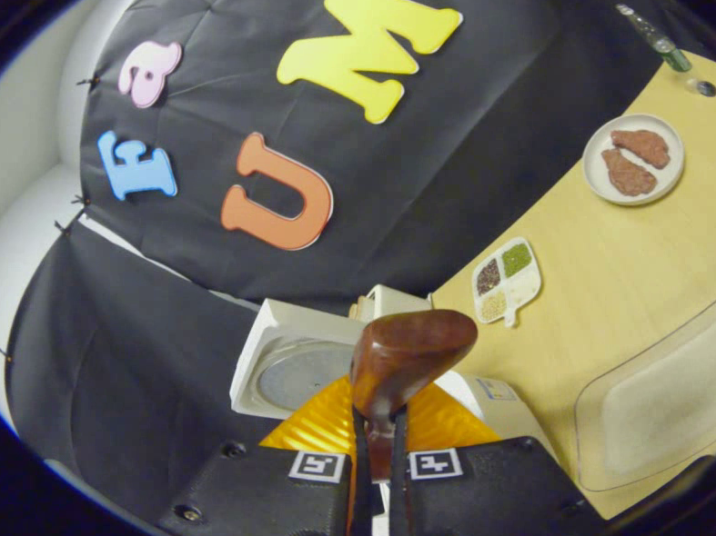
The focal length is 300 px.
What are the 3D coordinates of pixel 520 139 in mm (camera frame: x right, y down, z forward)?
(348, -313, 502)

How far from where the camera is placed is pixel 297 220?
759mm

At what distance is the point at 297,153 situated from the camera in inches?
25.59

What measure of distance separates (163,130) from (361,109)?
0.577 m

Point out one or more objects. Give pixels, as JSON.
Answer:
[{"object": "plate", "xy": [634, 160]}, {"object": "clear dish", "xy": [669, 396]}, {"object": "bottle", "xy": [655, 36]}]

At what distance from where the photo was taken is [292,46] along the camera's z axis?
46.7cm

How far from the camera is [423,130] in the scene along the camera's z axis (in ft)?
1.824

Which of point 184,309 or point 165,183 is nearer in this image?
point 165,183

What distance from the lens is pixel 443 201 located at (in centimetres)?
65.2

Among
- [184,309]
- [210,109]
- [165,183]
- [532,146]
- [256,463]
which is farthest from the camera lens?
[184,309]

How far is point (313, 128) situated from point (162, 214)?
545 mm

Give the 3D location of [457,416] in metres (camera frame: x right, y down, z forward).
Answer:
(0.036, 0.065, 0.093)

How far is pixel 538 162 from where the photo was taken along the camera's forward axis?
524 mm

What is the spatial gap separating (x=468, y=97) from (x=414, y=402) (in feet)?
2.057

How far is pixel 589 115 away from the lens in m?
0.402

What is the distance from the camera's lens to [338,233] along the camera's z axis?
0.764 m

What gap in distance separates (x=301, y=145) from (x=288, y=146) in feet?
0.109

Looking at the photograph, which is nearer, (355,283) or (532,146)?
(532,146)
